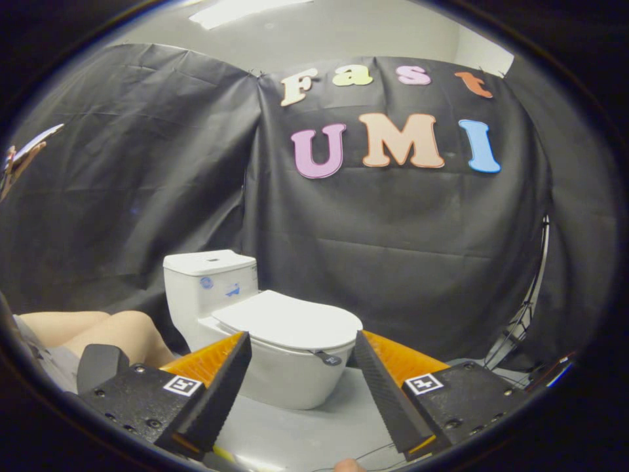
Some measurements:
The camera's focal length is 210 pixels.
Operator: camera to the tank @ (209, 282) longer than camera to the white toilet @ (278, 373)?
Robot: Yes.
